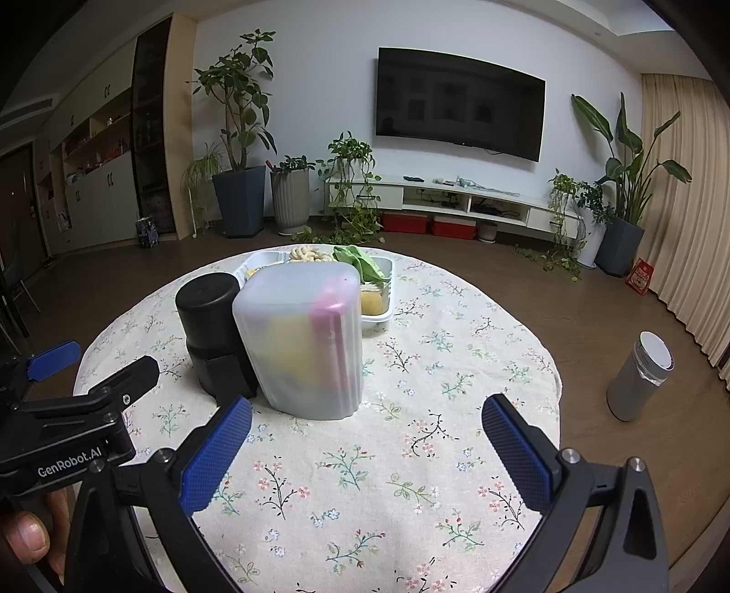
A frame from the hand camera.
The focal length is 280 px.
Question: Quick one: depth of the spot at pixel (372, 303), in meters?
Answer: Roughly 0.39 m.

Question: Quick one: depth of the spot at pixel (432, 144), in meters?
Answer: Roughly 1.82 m.

Question: Quick one: depth of the spot at pixel (586, 288), in meters?
Answer: Roughly 1.54 m.

Question: Quick one: depth of the spot at pixel (551, 222), in meters?
Answer: Roughly 1.73 m.

Question: Quick one: depth of the spot at pixel (300, 146), in meters?
Answer: Roughly 1.86 m.

